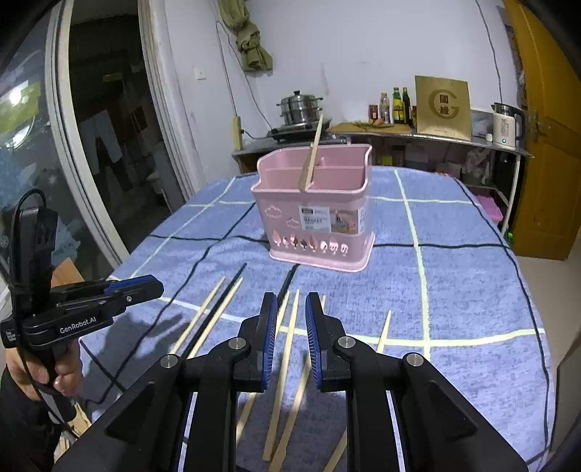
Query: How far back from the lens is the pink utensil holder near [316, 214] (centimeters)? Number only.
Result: 25.6
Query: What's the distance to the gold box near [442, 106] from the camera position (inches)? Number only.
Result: 28.4
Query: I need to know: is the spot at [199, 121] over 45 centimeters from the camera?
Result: yes
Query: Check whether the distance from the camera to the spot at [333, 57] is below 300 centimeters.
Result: yes
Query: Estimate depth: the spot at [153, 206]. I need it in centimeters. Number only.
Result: 296.5
